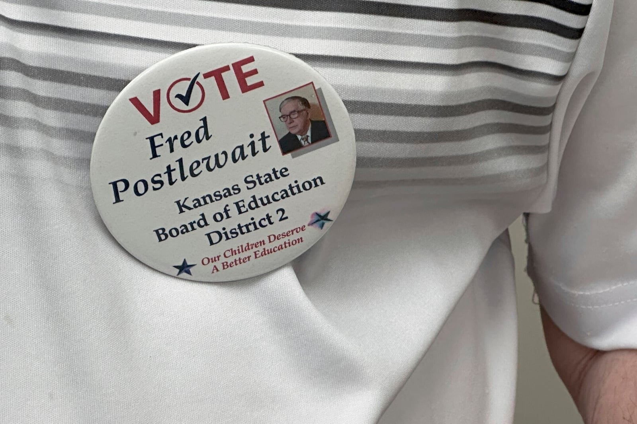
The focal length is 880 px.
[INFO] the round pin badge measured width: 8 centimetres.
